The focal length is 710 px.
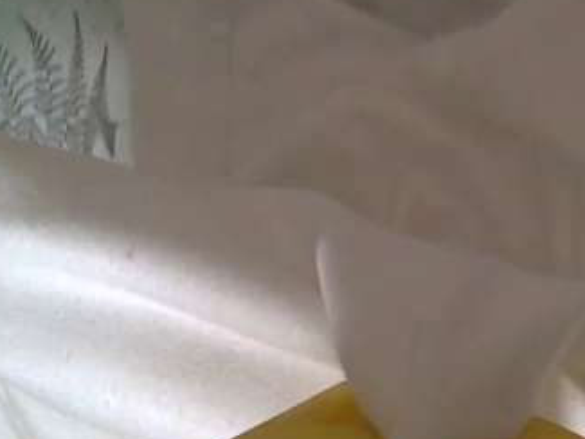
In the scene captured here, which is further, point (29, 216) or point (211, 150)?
point (211, 150)

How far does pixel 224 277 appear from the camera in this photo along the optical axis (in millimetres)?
127

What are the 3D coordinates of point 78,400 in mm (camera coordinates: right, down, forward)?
(-42, 35, 149)

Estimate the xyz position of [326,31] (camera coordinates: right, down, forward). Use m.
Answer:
(0.012, -0.065, 0.240)

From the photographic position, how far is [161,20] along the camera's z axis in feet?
0.96

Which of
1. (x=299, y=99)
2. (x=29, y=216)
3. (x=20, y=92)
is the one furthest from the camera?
(x=20, y=92)

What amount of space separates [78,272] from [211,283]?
0.102ft

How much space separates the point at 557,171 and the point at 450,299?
112 mm

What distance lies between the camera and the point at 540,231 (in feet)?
0.62

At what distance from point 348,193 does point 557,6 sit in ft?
0.28

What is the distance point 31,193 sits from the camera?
0.16m

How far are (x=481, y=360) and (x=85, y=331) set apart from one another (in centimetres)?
9.0

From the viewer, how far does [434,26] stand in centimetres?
21.6

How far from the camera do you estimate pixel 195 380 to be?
132mm

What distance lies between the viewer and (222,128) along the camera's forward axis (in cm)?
27.4

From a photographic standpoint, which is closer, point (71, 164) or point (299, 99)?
point (71, 164)

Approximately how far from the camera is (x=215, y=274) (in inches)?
5.02
